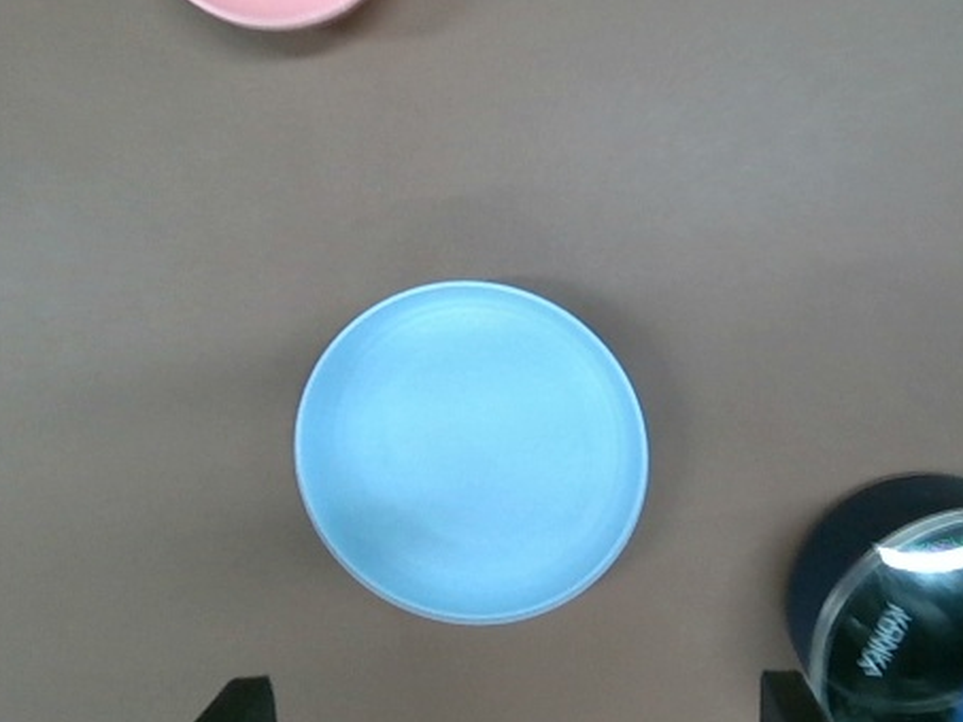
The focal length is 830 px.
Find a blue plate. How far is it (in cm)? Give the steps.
Location: (470, 438)
Opposite edges: (296, 453), (647, 453)
Apparent size = 647 - 296 = 351 px
Actual size ≈ 20.0 cm
Depth = focal length × actual size / apparent size = 830 × 20.0 / 351 = 47.3 cm
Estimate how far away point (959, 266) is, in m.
0.45
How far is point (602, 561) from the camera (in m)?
0.47
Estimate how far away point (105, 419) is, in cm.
48.8
